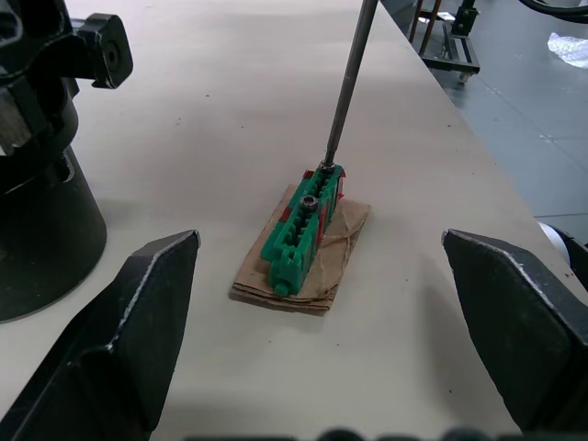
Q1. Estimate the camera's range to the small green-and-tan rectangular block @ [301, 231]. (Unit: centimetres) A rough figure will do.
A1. I'd estimate 10 centimetres.

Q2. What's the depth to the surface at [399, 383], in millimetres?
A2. About 87 millimetres from the camera.

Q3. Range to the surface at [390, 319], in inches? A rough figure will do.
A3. Approximately 4 inches.

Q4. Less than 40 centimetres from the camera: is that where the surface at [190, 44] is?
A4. Yep

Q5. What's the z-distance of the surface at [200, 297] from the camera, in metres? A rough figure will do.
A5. It's 0.10 metres away.

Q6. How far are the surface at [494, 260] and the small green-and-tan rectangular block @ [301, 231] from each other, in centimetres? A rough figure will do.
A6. About 5 centimetres, straight-line.

